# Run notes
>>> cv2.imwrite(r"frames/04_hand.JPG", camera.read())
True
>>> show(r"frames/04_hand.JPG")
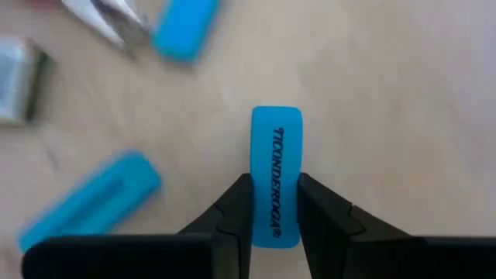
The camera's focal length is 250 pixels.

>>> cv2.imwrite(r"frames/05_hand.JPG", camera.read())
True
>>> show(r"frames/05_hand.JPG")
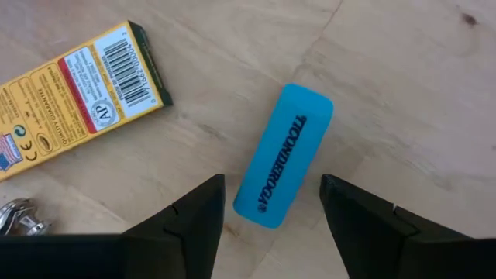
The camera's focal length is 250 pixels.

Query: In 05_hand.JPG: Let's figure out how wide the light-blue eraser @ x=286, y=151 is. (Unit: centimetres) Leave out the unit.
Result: 2.1
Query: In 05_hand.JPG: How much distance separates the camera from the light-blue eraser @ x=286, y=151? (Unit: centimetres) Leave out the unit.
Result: 9.7
